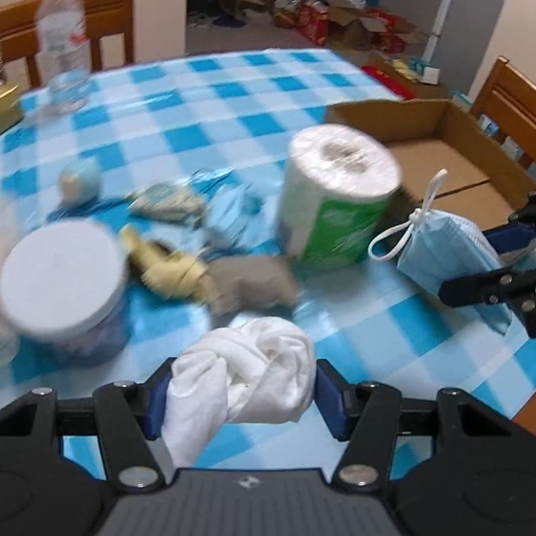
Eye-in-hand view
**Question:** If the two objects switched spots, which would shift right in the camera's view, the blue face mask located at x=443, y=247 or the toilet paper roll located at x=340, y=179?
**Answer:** the toilet paper roll

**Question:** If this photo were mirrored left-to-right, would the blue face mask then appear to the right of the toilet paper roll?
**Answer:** no

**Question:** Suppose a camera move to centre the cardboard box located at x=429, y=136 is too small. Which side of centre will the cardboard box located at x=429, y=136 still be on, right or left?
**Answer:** right

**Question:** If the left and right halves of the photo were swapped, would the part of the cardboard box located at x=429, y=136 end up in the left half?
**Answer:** yes

